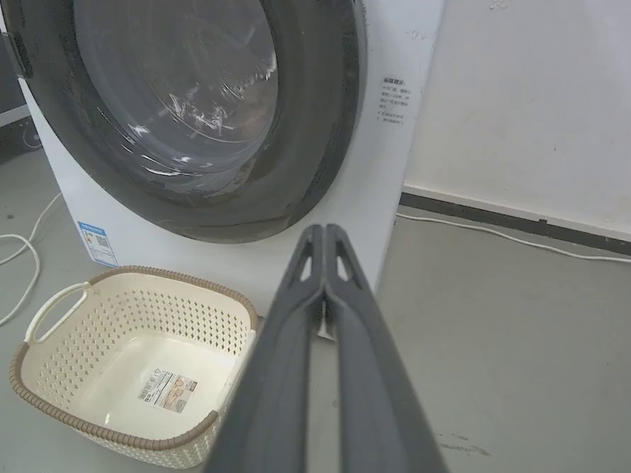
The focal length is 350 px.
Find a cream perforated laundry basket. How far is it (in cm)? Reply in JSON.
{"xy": [129, 371], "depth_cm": 58.4}
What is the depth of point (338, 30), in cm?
30.3
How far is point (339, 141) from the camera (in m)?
0.35
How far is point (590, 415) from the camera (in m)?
0.57
